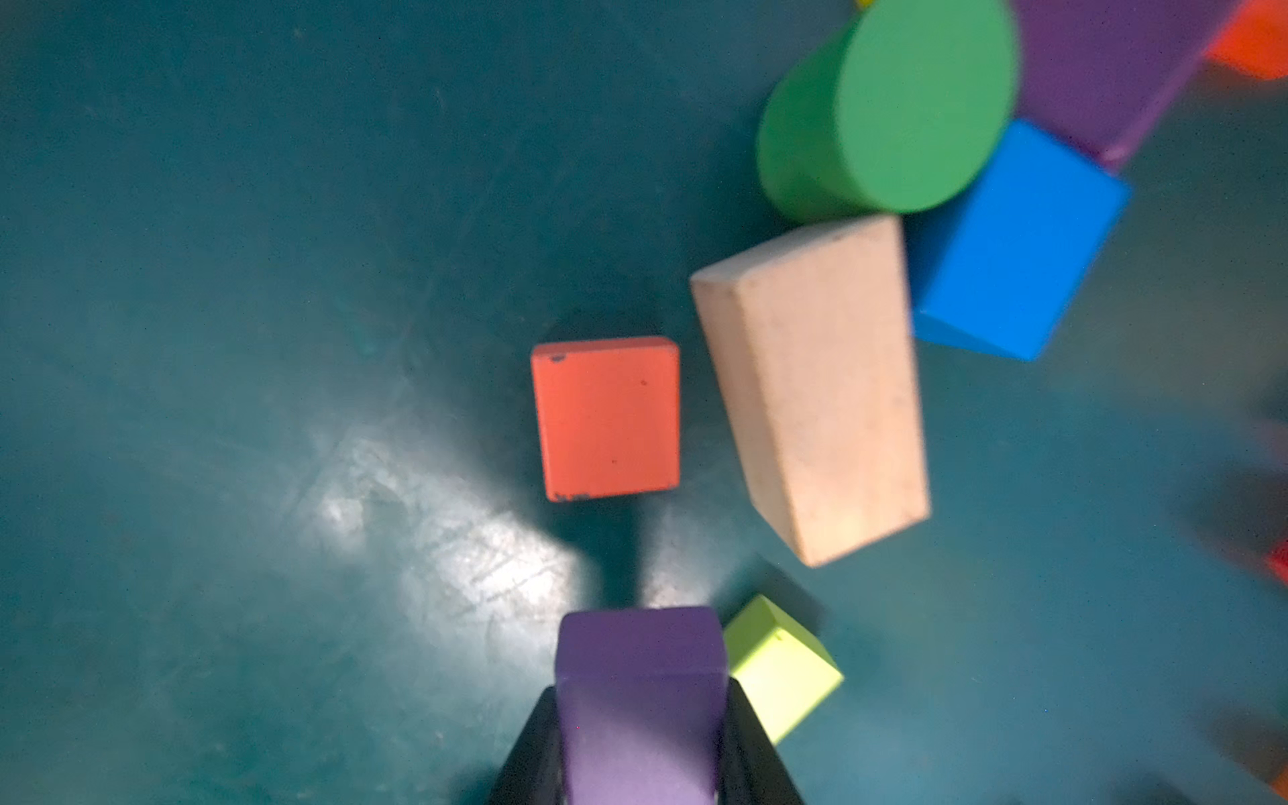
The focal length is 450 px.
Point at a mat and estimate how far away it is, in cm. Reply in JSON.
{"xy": [280, 350], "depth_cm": 9.5}
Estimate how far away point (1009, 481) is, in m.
0.134
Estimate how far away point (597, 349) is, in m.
0.091
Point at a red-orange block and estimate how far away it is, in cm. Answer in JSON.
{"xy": [605, 417], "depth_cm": 9.4}
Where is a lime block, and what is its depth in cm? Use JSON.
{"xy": [779, 669], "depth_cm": 12.4}
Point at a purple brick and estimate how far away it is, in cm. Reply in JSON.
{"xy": [642, 719], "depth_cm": 7.8}
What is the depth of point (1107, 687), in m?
0.173
